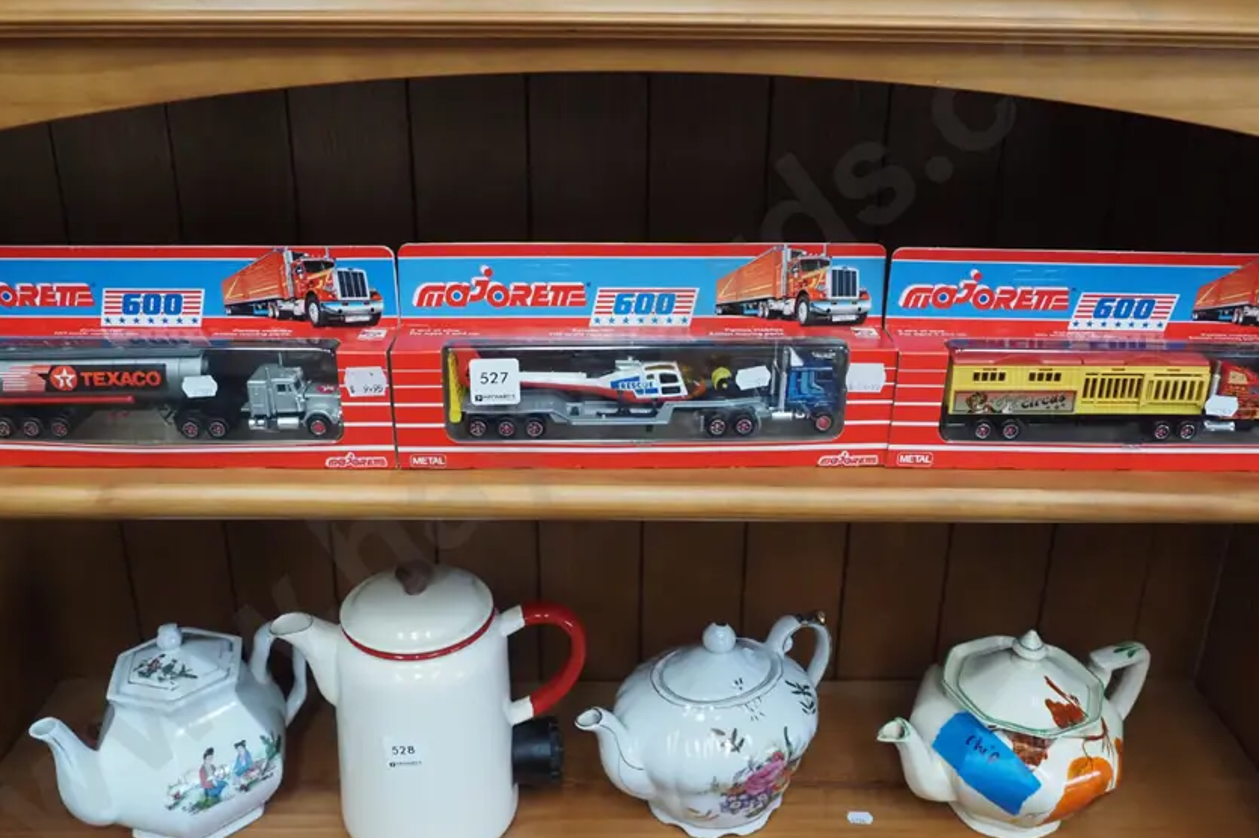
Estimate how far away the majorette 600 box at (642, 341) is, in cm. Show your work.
Opposite edges: (388, 357), (895, 354)
True size ≈ 25.6 cm
Size in pixels = √((895 - 388)² + (357 - 354)²) = 507 px
Focal length ≈ 1070 px
Depth = focal length · true size / size in pixels = 1070 · 25.6 / 507 = 54.0 cm
